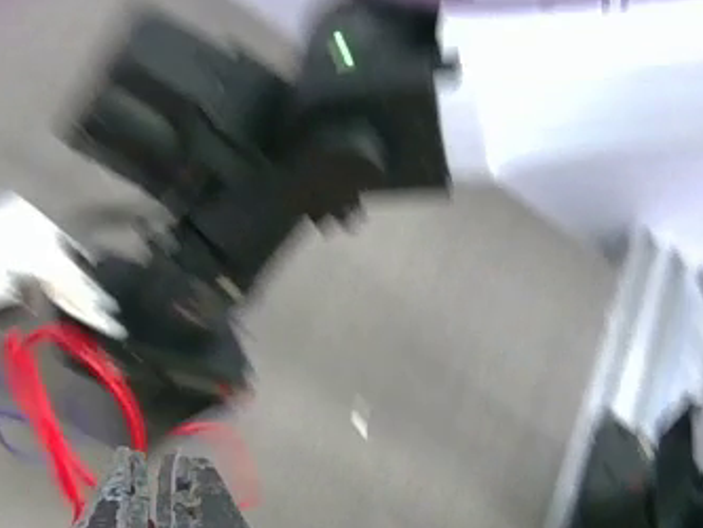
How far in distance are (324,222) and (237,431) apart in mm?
220

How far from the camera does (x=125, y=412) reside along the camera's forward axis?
0.480 meters

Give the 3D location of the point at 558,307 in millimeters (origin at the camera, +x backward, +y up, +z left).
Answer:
(-757, -36, -158)

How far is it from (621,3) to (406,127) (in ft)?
0.257

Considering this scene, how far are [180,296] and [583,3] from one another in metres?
0.201

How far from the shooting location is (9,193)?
565 mm

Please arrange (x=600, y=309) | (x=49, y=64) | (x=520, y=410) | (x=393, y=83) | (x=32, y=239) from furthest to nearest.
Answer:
(x=600, y=309) > (x=520, y=410) > (x=49, y=64) > (x=32, y=239) > (x=393, y=83)

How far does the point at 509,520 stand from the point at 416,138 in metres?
0.364

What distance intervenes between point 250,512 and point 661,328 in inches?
16.39

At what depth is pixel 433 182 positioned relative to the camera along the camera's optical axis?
357mm

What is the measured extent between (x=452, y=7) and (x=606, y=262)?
1.664 ft

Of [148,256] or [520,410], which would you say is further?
[520,410]

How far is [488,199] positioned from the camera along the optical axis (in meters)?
0.784

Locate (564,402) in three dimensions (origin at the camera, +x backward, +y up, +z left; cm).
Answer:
(-70.7, -10.4, -15.4)

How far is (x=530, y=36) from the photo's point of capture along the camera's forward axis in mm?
331

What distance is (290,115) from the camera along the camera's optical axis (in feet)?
1.160

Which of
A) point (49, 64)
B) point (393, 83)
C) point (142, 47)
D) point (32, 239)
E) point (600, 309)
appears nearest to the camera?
point (393, 83)

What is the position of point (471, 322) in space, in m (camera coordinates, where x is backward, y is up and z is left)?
(-0.703, -0.044, -0.086)

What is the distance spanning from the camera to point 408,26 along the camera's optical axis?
13.62 inches

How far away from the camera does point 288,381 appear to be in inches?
23.48

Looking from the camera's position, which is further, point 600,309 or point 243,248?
point 600,309

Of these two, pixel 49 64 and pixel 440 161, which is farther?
pixel 49 64

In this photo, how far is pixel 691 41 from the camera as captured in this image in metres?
0.322
